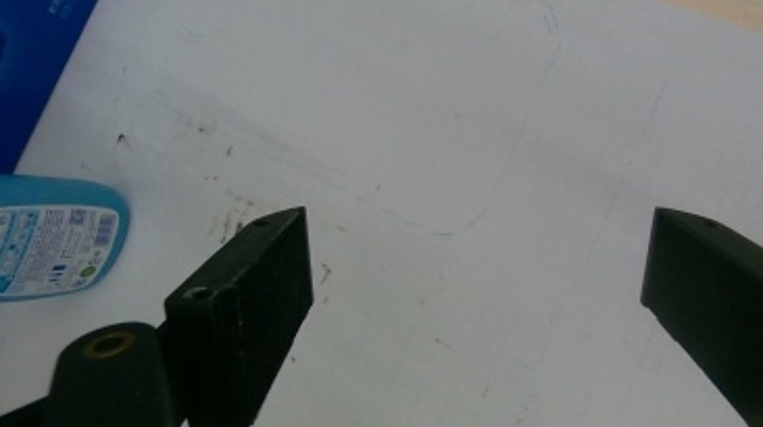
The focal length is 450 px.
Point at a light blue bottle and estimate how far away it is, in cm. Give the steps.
Position in the image: (59, 215)
Edges: (61, 180), (61, 292)
Apparent size = 292 - 180 = 112 px
Real size ≈ 8.0 cm
Depth = focal length · real size / apparent size = 450 · 8.0 / 112 = 32.1 cm
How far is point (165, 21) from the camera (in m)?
0.37
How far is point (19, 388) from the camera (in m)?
0.37
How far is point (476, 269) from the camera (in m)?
0.30
